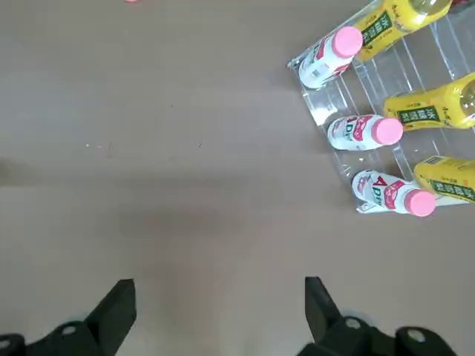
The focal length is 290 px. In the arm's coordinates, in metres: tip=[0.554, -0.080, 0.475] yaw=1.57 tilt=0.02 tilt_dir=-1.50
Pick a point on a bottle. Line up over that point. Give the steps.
Bottle: pixel (330, 55)
Spot straight below the gripper: (238, 179)
Gap right in the image ≈ 0.142 m
Gap up in the image ≈ 0.203 m
Image right, in the arm's axes = (cos(yaw), sin(yaw)) = (cos(1.57), sin(1.57)) = (0.001, 1.000)
Image up, in the arm's axes = (-sin(yaw), cos(yaw)) = (-1.000, 0.001)
Move = gap right × image right + gap up × image up = 0.142 × (0.001, 1.000) + 0.203 × (-1.000, 0.001) = (-0.203, 0.142) m
New position = tip + move = (0.554, -0.080) + (-0.203, 0.142) = (0.351, 0.062) m
Distance to move = √((-0.203)² + 0.142²) = 0.248 m
Lined up before moving (within 0.02 m)? 0.248 ≥ 0.02, so no
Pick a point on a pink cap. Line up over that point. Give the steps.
Pink cap: pixel (346, 44)
Spot straight below the gripper: (238, 179)
Gap right in the image ≈ 0.157 m
Gap up in the image ≈ 0.210 m
Image right, in the arm's axes = (cos(yaw), sin(yaw)) = (cos(1.57), sin(1.57)) = (0.001, 1.000)
Image up, in the arm's axes = (-sin(yaw), cos(yaw)) = (-1.000, 0.001)
Move = gap right × image right + gap up × image up = 0.157 × (0.001, 1.000) + 0.210 × (-1.000, 0.001) = (-0.210, 0.157) m
New position = tip + move = (0.554, -0.080) + (-0.210, 0.157) = (0.344, 0.077) m
Distance to move = √((-0.210)² + 0.157²) = 0.262 m
Lined up before moving (within 0.02 m)? 0.262 ≥ 0.02, so no
